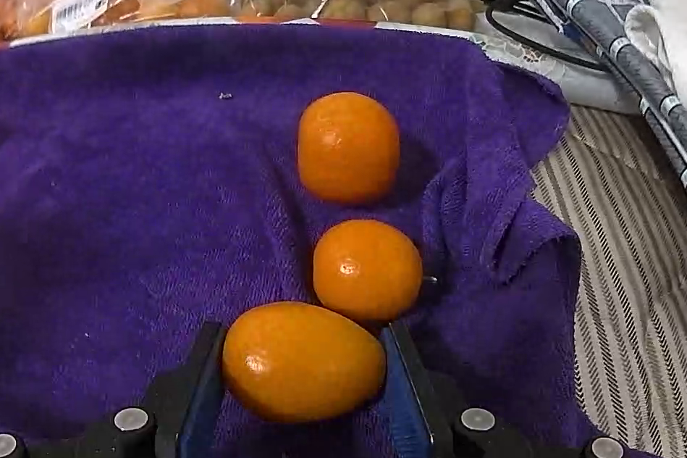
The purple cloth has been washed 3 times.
What's the camera depth reading for the kumquat at (302, 360)?
9.9 cm

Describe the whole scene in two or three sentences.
Three smooth, shiny orange fruits lie in a rough line on a purple cloth, with the jaws of a gripper around the nearest one. Striped fabric shows on the right, and clear plastic packaging with round items inside runs along the top edge.

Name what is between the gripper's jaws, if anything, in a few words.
An oval orange fruit

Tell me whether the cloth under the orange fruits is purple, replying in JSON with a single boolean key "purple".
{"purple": true}

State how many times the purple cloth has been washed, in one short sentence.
The purple cloth has been washed 3 times.

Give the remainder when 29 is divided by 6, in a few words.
The remainder is 5

How wide is the kumquat at (302, 360) where the fingers would close on it?
4.0 cm

